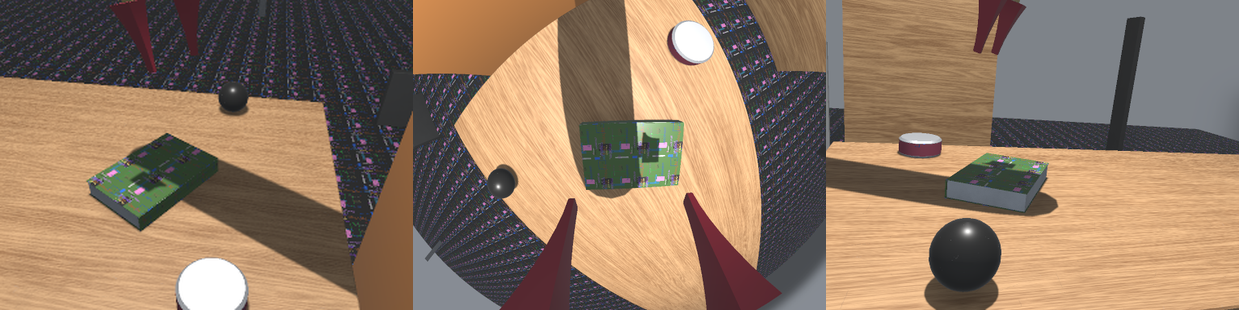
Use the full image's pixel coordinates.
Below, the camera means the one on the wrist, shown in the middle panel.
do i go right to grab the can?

Yes

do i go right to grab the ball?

No

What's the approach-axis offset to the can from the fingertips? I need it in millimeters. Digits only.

220

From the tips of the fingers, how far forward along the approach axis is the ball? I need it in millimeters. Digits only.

133

